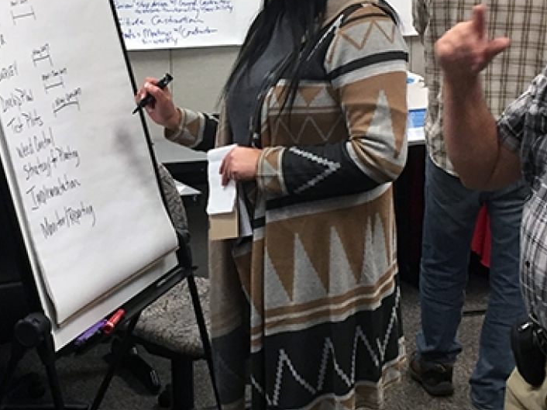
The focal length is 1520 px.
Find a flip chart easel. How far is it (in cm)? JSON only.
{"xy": [63, 164], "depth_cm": 282.9}
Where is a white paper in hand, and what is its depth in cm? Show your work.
Pixel: (217, 184)
Edge pixels: (215, 147), (221, 212)
Size in the image = sqrt((221 - 215)^2 + (212 - 147)^2) = 65 px
Real size ≈ 12.7 cm
Depth = focal length * real size / size in the image = 1520 * 12.7 / 65 = 297.0 cm
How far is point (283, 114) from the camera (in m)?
2.916
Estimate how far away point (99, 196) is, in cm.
293.5
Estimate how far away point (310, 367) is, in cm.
297.4
